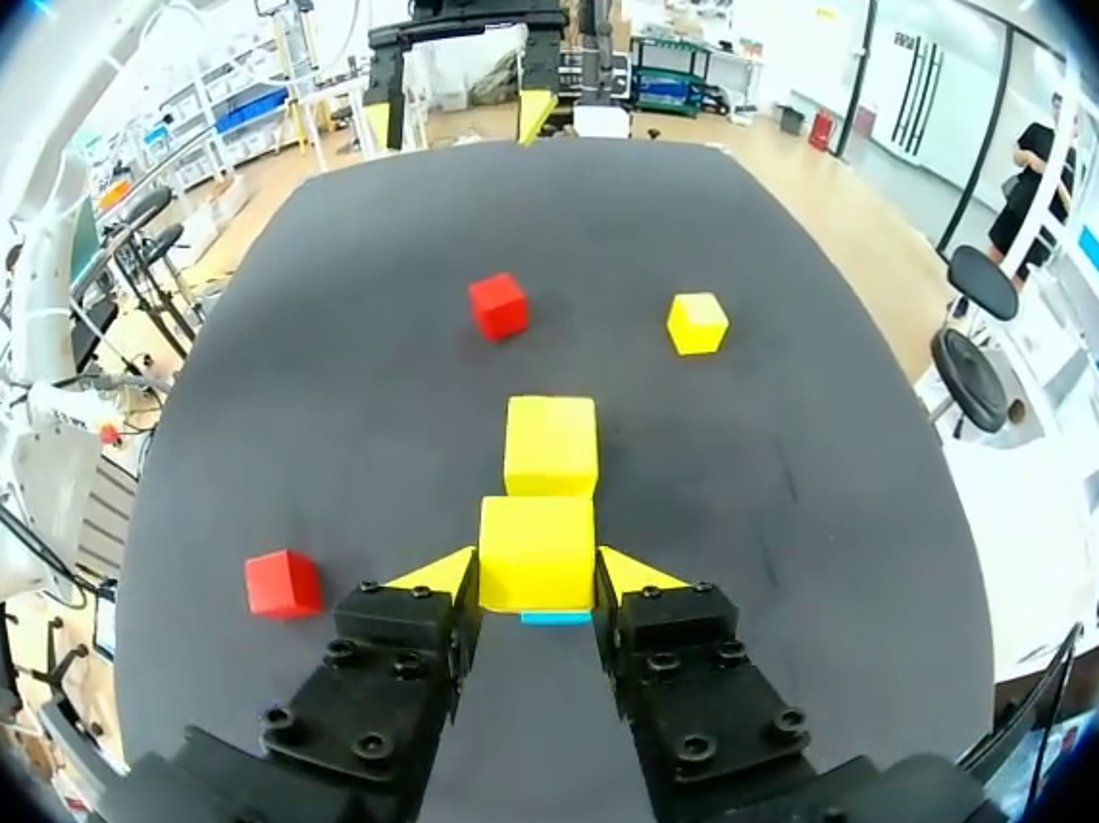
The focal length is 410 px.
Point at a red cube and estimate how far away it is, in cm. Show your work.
Location: (497, 299)
Edge pixels: (489, 277), (510, 333)
Span in pixels = √((510 - 489)² + (333 - 277)²) = 60 px
Actual span ≈ 4.2 cm
Distance = focal length · actual span / span in pixels = 410 · 4.2 / 60 = 28.7 cm
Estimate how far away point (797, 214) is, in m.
1.910
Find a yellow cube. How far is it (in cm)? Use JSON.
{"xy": [536, 539], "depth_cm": 9.8}
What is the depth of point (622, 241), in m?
0.349
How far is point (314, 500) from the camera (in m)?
0.212
